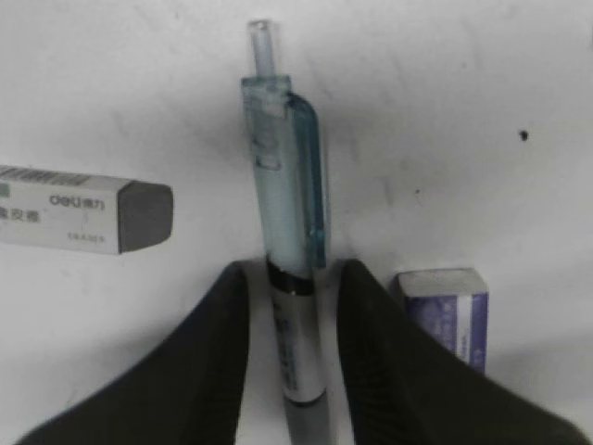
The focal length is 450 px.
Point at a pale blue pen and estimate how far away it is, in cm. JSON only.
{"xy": [286, 242], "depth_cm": 10.5}
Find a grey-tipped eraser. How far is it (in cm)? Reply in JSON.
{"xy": [83, 208], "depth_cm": 10.2}
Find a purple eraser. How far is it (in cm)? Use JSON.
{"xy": [448, 310], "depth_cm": 10.7}
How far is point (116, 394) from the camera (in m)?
0.065
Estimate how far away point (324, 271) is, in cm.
11.6
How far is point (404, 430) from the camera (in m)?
0.061
